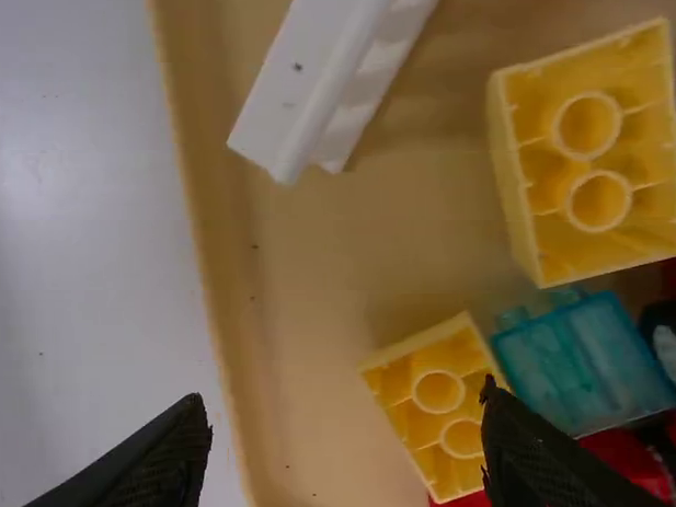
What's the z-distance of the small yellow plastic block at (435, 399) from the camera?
~110 millimetres
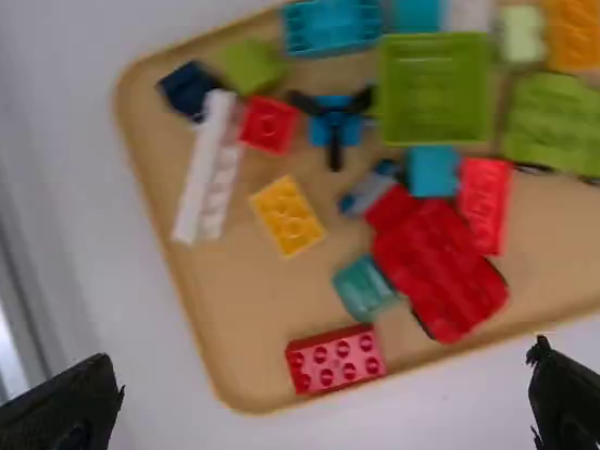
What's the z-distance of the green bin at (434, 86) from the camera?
~260 millimetres
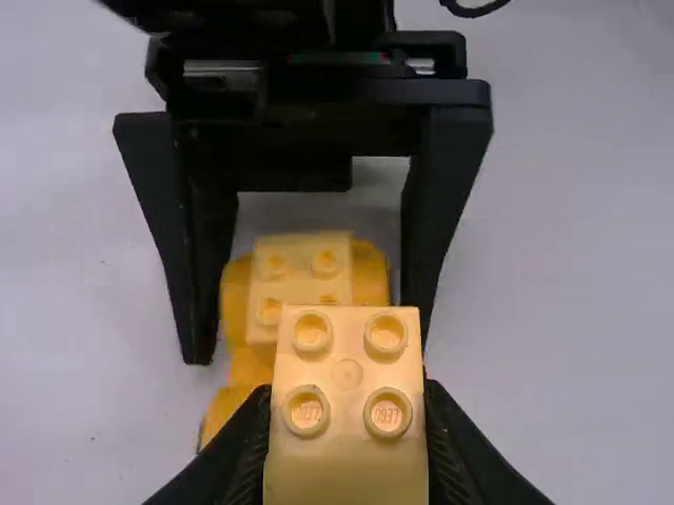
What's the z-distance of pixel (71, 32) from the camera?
~292 millimetres
